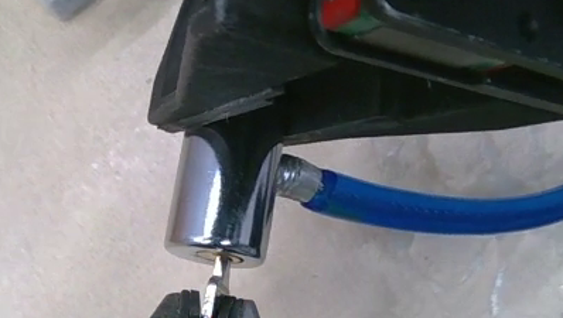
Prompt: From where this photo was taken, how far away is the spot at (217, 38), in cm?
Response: 8.6 centimetres

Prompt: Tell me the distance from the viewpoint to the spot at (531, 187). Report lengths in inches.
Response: 10.0 inches

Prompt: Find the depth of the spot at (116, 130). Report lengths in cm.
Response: 25.5 centimetres

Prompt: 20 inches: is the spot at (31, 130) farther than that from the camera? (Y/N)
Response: N

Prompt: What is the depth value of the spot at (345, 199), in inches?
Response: 6.6 inches

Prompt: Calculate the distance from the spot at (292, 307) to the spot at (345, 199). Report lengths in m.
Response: 0.085 metres

